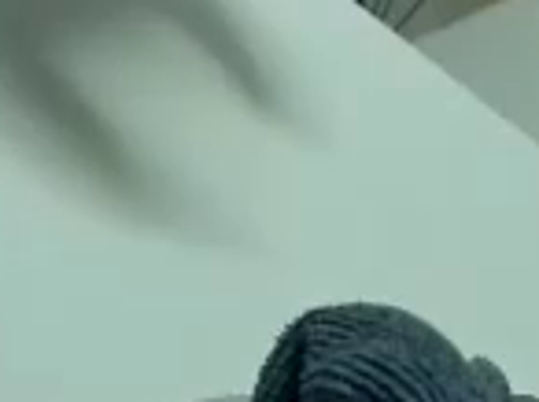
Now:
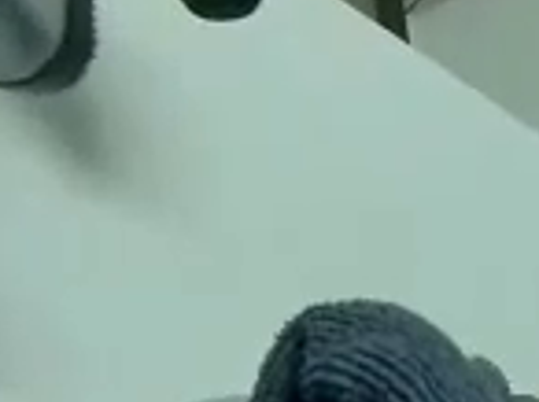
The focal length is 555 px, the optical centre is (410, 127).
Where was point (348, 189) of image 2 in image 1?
[384, 173]
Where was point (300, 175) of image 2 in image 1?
[344, 157]
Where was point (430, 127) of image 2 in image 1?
[442, 126]
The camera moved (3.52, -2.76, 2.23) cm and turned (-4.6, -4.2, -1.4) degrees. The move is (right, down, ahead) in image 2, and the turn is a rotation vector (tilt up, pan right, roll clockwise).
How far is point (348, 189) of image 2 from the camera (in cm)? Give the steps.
In image 1: (384, 173)
Lens distortion: small
With the camera's turn undone = (384, 173) rotated by (4.6, 4.2, 1.4) degrees = (424, 128)
Shift in x = 424 - 348 = 76 px
Pixels from centre = 424 - 410 = 14 px
Depth = (focal length * move right - pixels from centre * move ahead) / shift = (555 * 3.52 - 14 * 2.23) / 76 = (1953.6 - 31.22) / 76 = 1922.38 / 76 = 25.3 cm
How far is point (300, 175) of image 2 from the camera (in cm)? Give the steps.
In image 1: (344, 157)
Lens distortion: small
With the camera's turn undone = (344, 157) rotated by (4.6, 4.2, 1.4) degrees = (385, 111)
Shift in x = 385 - 300 = 85 px
Pixels from centre = 385 - 410 = -25 px
Depth = (focal length * move right - pixels from centre * move ahead) / shift = (555 * 3.52 - (-25) * 2.23) / 85 = (1953.6 - (-55.75)) / 85 = 2009.35 / 85 = 23.6 cm
